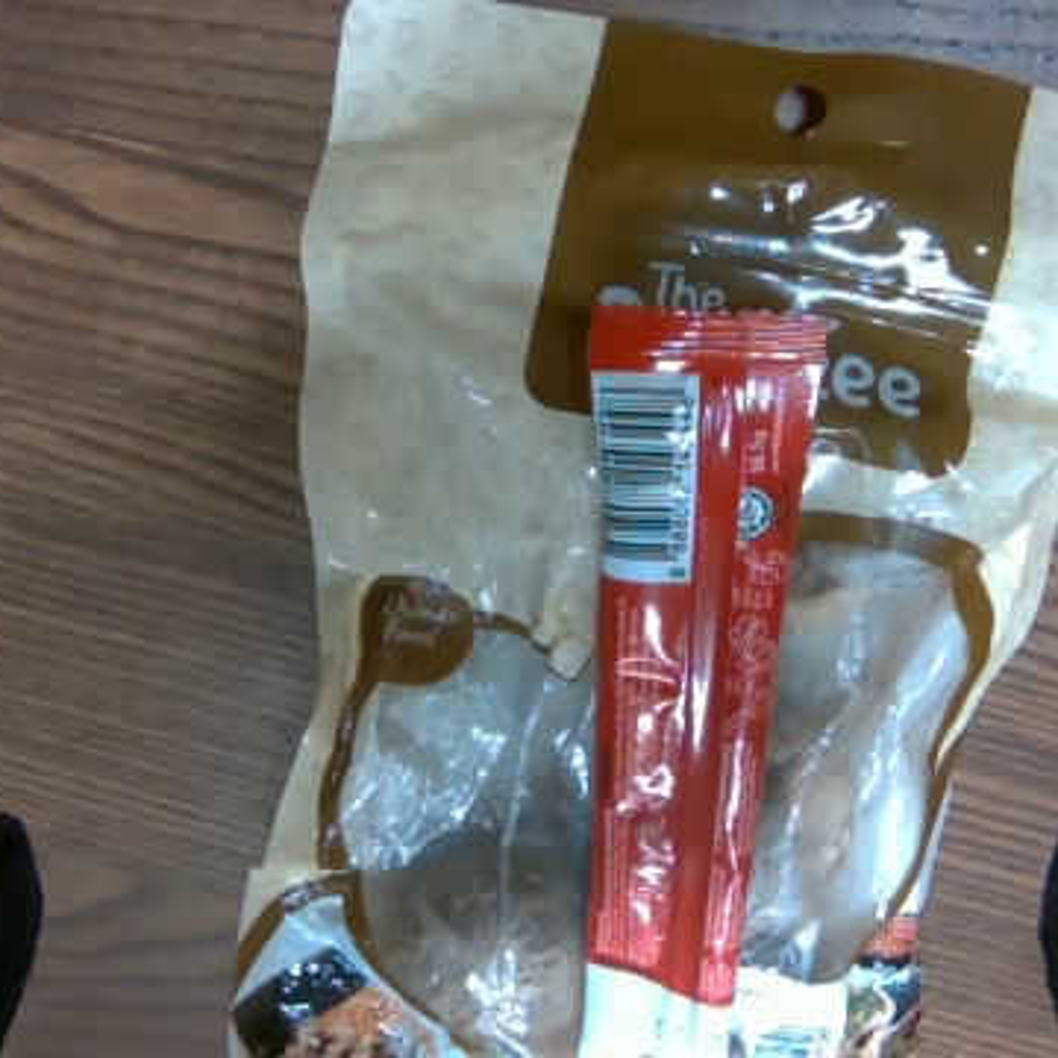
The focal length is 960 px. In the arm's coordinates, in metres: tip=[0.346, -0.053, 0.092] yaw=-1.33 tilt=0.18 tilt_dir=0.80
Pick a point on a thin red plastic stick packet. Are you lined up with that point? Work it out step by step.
Thin red plastic stick packet: pixel (706, 380)
Where the gripper would land: (559, 605)
Gap right in the image ~ 0.021 m
Gap up in the image ~ 0.040 m
Image right, in the arm's axes = (cos(yaw), sin(yaw)) = (cos(-1.33), sin(-1.33)) = (0.238, -0.971)
Image up, in the arm's axes = (-sin(yaw), cos(yaw)) = (0.971, 0.238)
Move = gap right * image right + gap up * image up = 0.021 * (0.238, -0.971) + 0.040 * (0.971, 0.238) = (0.044, -0.011) m
Target = tip + move = (0.346, -0.053) + (0.044, -0.011) = (0.390, -0.064) m
Length of the move = sqrt(0.044**2 + (-0.011)**2) = 0.045 m
Lined up (within 0.02 m)? 0.045 >= 0.02, so no
